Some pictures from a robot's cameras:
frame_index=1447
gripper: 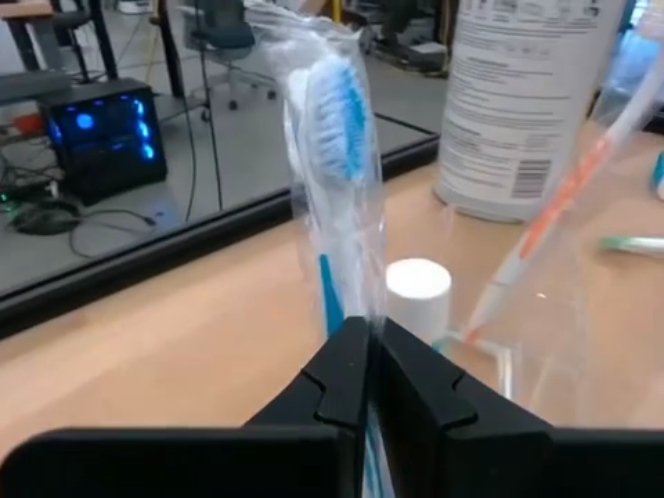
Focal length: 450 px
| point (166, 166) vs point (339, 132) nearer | point (339, 132) |
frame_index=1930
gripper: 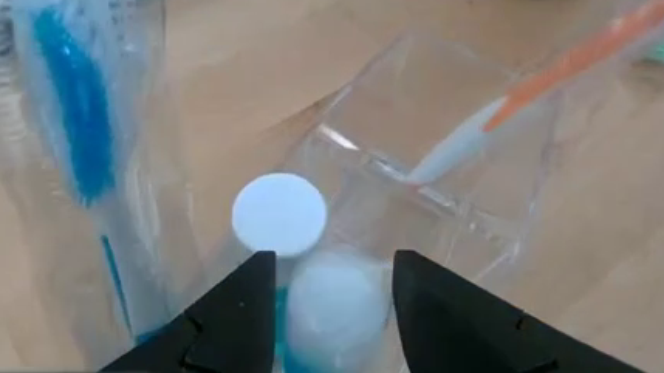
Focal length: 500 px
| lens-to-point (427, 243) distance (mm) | 221 |
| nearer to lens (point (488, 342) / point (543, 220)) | point (488, 342) |
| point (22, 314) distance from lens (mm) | 189 |
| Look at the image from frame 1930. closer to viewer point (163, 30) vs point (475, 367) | point (475, 367) |
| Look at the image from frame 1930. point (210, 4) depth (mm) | 271 |
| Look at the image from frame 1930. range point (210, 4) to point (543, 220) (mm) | 203 |
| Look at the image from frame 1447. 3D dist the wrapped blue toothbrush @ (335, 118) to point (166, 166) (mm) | 2509 |
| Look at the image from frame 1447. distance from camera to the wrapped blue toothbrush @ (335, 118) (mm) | 112 |
